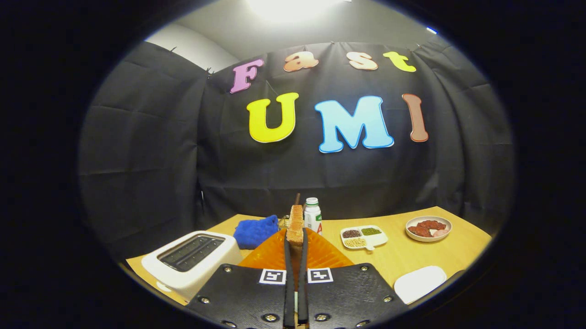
Prompt: Tell me the distance from the viewpoint to pixel (175, 138). (Unit: cm) A rough figure will do.
Response: 71cm.

Prompt: I want to know how far the white toaster at pixel (192, 262) is from the camera. (Unit: cm) A rough figure will do.
Response: 15cm.

Prompt: What is the distance between the camera and the white bottle at pixel (313, 215) (cm)? A rough figure will do.
Response: 42cm.

Prompt: How far away from the viewer does the blue cloth at pixel (256, 230) sit (cm)? A rough figure will do.
Response: 47cm.

Prompt: Camera distance of pixel (267, 103) (cm)? A rough figure will do.
Response: 76cm.

